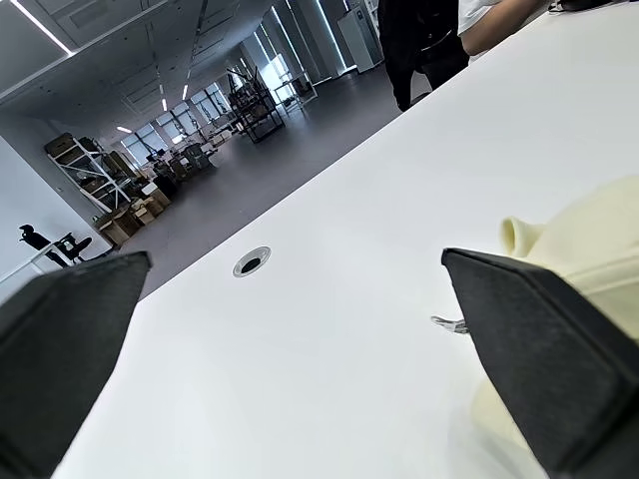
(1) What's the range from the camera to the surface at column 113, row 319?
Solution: 7.9 cm
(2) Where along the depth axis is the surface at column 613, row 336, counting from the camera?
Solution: 4.8 cm
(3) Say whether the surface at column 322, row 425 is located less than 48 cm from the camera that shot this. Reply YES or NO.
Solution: YES
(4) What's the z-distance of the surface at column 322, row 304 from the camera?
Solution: 30.7 cm
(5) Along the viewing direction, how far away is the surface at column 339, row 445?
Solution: 18.3 cm
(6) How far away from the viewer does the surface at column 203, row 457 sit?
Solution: 22.6 cm
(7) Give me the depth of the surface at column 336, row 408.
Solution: 20.3 cm
